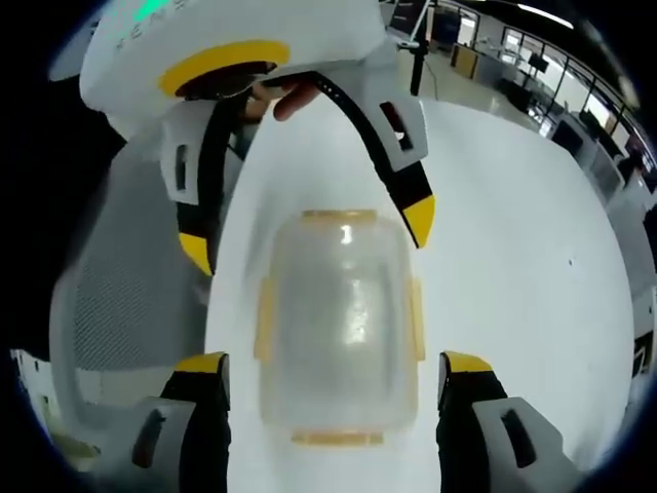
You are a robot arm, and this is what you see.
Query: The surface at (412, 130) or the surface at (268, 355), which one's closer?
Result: surface at (412, 130)
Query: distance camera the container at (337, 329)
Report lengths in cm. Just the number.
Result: 21.0
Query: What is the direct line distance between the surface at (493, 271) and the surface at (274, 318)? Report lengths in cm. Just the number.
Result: 27.3
